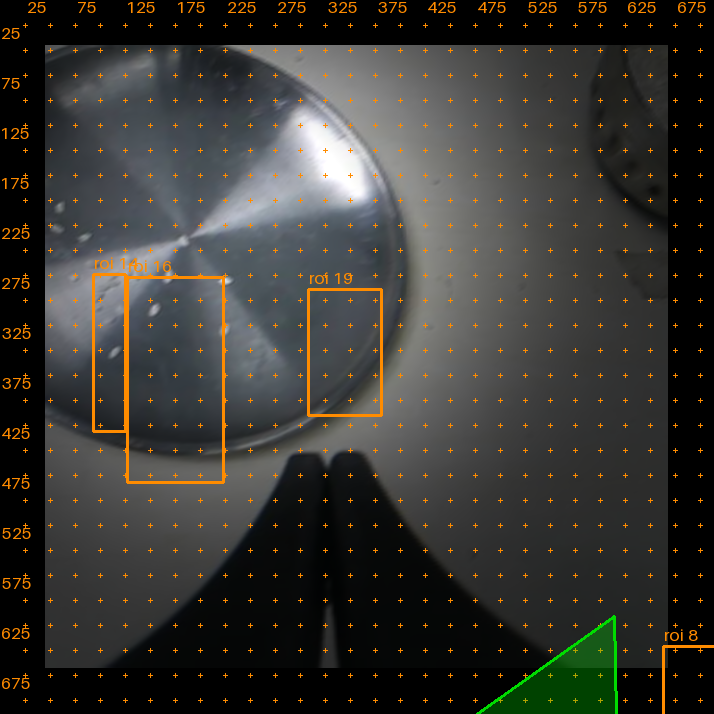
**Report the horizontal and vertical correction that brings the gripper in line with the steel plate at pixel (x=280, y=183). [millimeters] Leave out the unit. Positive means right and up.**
[-20, 17]

